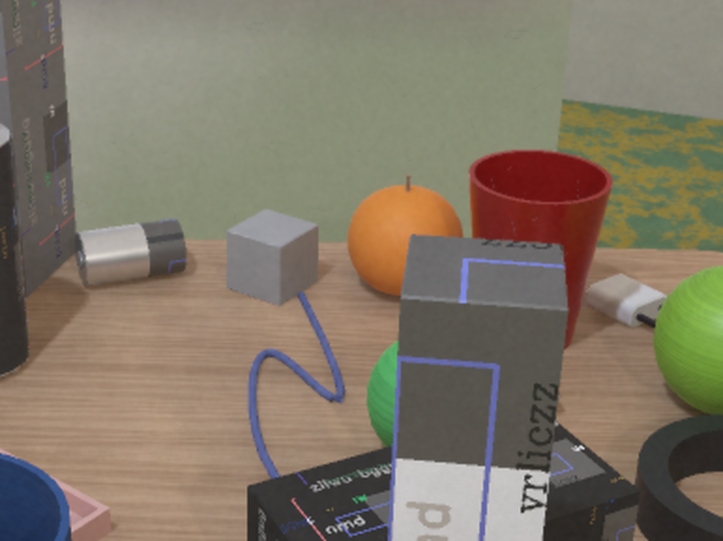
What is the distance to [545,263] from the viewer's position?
40.2cm

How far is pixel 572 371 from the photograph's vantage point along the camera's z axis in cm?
74.0

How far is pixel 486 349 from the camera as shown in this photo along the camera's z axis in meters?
0.39

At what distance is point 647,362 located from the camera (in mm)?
752

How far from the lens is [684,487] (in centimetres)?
64.8

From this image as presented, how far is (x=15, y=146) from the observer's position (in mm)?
753

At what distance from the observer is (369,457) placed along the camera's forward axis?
1.764 feet

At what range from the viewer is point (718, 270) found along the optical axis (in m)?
0.69
